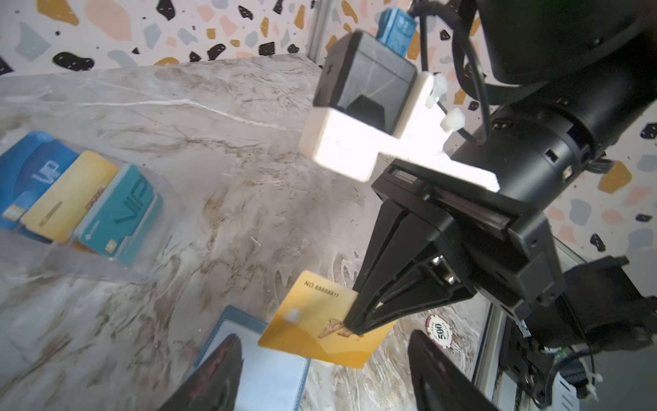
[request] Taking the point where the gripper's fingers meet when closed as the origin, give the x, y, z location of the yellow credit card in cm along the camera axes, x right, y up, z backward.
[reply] (-0.7, -2.2, -5.3)
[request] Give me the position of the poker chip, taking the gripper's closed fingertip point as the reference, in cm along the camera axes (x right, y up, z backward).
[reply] (15.6, -9.3, -22.0)
